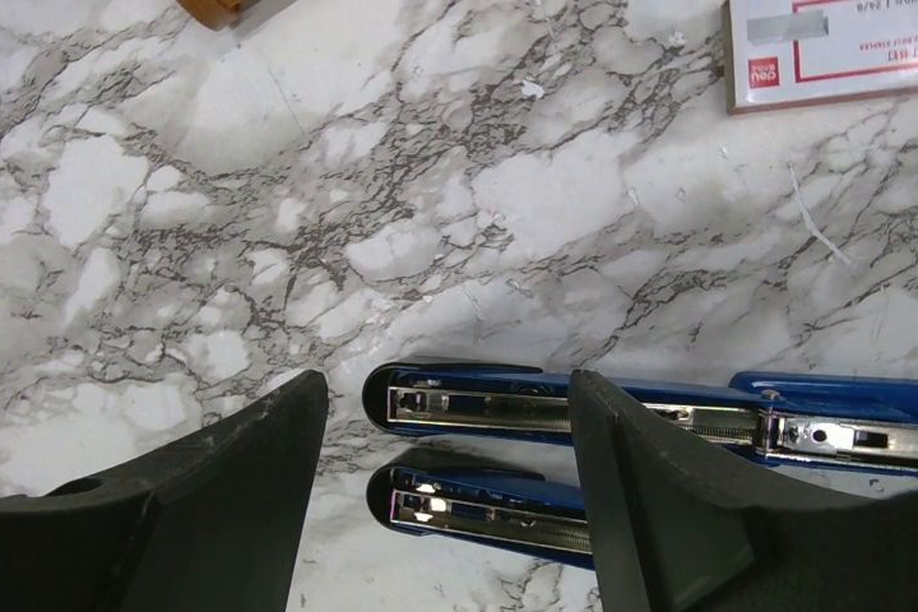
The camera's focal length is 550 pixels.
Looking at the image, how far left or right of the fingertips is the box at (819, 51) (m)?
Around 0.12m right.
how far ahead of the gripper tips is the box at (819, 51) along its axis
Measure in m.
It's 0.11m.
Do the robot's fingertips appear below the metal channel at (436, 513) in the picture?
No.
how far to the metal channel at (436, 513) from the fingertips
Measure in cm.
I'd put it at 8cm.
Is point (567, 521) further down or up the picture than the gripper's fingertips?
In the picture, point (567, 521) appears further down.
